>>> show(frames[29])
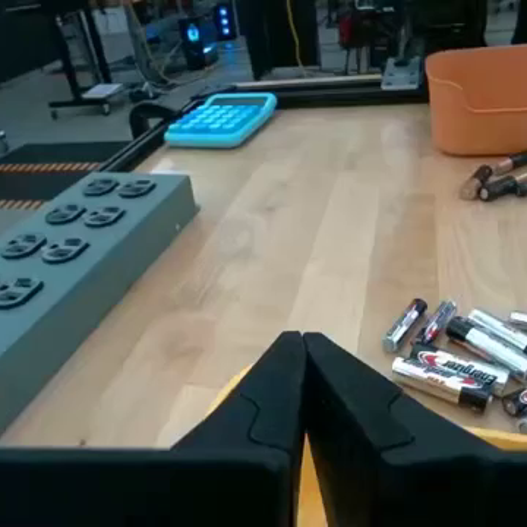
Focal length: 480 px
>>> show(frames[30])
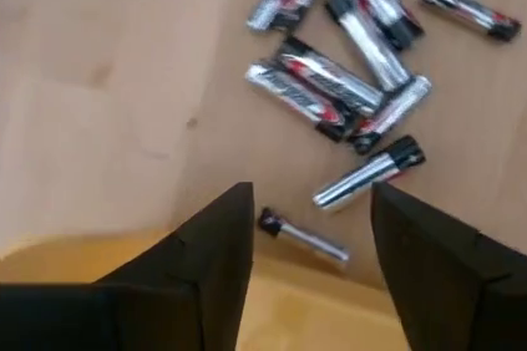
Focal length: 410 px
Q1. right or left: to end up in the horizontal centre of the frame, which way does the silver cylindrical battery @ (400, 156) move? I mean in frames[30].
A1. Left

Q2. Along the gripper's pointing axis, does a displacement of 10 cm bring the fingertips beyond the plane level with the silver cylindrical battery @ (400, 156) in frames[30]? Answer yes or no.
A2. Yes

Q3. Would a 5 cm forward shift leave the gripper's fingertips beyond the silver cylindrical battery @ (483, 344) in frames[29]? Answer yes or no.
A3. No

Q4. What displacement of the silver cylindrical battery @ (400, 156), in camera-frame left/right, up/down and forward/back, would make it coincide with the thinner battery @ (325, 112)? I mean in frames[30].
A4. Left 3.1 cm, up 1.8 cm and forward 0.3 cm

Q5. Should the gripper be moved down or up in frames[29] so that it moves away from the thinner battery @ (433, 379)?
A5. Up

